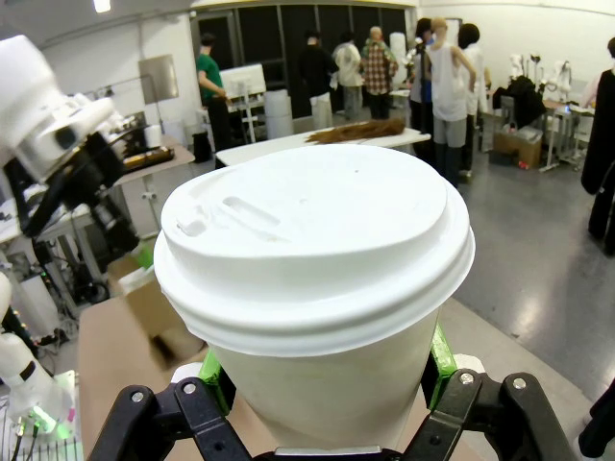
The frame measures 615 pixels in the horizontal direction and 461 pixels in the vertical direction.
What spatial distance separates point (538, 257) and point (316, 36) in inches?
148.15

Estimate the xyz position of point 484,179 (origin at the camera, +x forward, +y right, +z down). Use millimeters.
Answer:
(3564, 1994, -661)

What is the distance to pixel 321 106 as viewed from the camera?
435.9cm

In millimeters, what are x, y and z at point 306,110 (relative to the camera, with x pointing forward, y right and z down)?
(6286, -30, -2381)

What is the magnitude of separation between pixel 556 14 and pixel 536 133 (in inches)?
75.08

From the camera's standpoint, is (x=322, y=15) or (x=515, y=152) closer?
(x=515, y=152)

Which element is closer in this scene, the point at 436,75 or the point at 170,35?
the point at 436,75

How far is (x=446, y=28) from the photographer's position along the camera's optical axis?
2.400 meters

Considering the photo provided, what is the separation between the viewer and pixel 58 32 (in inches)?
149.89

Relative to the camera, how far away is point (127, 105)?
5.207m

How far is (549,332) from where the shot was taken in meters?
1.620

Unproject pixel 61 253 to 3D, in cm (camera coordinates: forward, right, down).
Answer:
(211.3, -179.1, 11.1)

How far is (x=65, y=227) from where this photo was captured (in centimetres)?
173.9

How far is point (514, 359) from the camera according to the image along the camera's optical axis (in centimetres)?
152.3

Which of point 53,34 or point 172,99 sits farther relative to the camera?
point 172,99

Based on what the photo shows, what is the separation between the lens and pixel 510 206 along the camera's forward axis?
2948 millimetres

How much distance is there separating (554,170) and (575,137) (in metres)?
0.879

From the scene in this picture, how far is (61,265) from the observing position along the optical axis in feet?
6.413

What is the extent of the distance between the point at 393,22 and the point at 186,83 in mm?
4827

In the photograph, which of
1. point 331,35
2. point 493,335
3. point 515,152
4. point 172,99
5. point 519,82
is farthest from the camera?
point 331,35

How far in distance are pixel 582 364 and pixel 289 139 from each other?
215.9 cm

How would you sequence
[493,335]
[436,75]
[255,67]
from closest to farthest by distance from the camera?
[493,335] < [436,75] < [255,67]

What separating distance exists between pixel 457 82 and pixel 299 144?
66.20 inches
